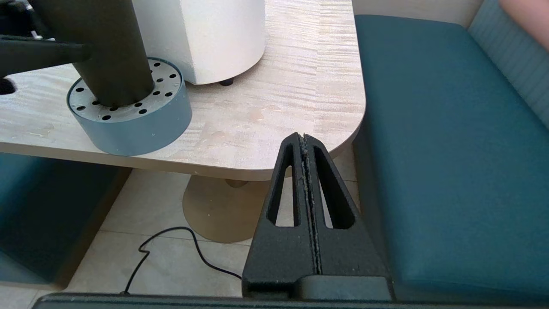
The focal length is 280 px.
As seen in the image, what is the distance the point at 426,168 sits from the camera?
24.92 inches

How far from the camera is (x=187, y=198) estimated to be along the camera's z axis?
40.09 inches

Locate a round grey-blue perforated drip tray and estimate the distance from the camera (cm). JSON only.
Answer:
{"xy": [137, 125], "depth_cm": 27.2}

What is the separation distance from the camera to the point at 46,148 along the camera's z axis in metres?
0.30

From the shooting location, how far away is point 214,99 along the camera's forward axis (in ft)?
1.17

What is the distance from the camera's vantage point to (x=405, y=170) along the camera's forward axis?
63.3 cm

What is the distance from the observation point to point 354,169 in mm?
1038

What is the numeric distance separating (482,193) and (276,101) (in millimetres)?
534

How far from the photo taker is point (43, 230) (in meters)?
0.71

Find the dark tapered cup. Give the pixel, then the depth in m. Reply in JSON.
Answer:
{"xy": [107, 51], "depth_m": 0.241}

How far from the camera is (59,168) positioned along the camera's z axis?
74.1 cm

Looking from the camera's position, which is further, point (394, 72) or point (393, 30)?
point (393, 30)

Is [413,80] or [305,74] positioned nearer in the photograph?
[305,74]

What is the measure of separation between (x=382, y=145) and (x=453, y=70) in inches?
17.62

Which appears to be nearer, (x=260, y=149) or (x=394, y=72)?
(x=260, y=149)

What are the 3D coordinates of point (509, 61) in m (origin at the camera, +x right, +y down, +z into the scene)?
(0.792, -0.325, 0.913)

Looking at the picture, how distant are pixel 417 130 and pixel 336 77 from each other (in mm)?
445

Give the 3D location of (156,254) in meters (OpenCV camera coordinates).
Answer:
(-0.386, 0.315, 0.887)

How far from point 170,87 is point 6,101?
248 millimetres
